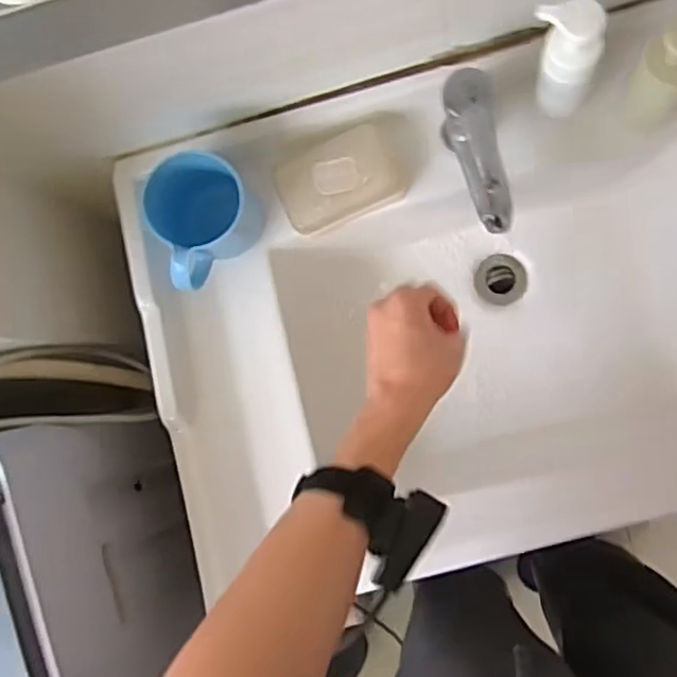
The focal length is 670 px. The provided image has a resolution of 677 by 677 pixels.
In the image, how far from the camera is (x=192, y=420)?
2.207 feet

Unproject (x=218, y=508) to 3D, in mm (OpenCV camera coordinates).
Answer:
(-109, 158, 670)

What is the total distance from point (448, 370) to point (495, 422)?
22.4cm

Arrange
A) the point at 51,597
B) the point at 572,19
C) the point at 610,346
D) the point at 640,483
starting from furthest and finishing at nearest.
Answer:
1. the point at 610,346
2. the point at 640,483
3. the point at 51,597
4. the point at 572,19

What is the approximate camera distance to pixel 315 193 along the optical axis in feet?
2.102

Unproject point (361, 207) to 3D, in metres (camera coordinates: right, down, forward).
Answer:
(0.024, -0.127, 0.636)

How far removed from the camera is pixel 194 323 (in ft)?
2.233

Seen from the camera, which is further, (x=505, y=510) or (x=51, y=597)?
(x=505, y=510)

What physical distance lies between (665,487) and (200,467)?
44.1 cm

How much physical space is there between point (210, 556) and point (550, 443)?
0.352m

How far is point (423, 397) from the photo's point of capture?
518mm

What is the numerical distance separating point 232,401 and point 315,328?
0.113m

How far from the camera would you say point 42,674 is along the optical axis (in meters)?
0.551

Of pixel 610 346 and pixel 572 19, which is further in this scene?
pixel 610 346

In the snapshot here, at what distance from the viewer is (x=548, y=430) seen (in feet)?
2.323

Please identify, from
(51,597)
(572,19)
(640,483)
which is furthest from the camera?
(640,483)

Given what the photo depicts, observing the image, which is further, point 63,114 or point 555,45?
point 63,114

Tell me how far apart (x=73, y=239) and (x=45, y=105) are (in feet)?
0.442

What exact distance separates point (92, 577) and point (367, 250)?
0.405 metres

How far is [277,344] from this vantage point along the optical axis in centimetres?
69.7

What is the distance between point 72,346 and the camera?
715 mm

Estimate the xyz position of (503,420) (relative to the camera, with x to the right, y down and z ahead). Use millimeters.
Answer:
(183, 89, 730)

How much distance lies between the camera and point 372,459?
48.3 cm
